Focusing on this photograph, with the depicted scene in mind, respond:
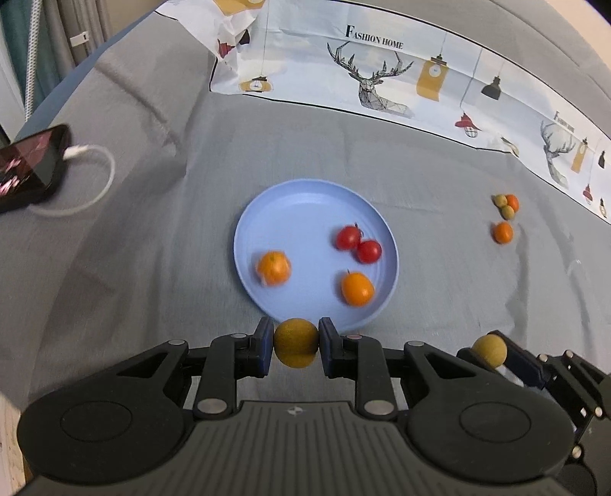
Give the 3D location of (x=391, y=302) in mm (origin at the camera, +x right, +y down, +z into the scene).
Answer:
(114, 58, 330)

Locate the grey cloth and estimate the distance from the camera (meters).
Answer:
(153,248), 0.289 meters

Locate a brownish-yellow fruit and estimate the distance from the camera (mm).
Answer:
(296,342), 132 mm

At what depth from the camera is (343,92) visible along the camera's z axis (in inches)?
19.56

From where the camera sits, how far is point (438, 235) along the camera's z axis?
1.270 feet

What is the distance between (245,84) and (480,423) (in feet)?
1.869

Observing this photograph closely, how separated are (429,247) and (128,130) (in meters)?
0.399

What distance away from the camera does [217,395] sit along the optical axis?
0.210ft

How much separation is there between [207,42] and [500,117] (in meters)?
0.685

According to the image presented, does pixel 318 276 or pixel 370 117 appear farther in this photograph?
pixel 370 117

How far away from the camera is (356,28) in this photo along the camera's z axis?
430 millimetres

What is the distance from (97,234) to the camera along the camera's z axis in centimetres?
18.8

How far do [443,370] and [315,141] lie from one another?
0.412m

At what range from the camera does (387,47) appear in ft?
1.498

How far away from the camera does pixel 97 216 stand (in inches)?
7.29

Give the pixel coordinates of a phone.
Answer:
(31, 164)

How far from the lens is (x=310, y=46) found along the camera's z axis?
474 mm

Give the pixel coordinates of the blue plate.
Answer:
(302, 202)

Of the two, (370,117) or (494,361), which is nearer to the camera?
(494,361)

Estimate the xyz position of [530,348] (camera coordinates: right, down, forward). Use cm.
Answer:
(36.9, 14.9, 32.0)

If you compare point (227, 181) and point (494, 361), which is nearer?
point (494, 361)
